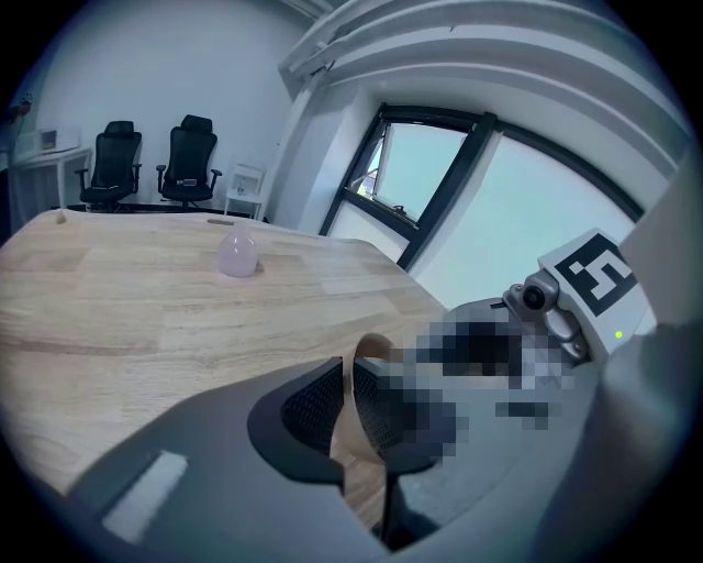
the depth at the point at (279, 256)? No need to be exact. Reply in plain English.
The distance between the lens and the point at (279, 256) is 393 mm.

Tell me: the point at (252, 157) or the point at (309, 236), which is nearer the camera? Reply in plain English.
In this photo, of the point at (252, 157) and the point at (309, 236), the one closer to the camera is the point at (309, 236).

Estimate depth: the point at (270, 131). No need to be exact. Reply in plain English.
In this image, the depth of the point at (270, 131) is roughly 1487 mm.

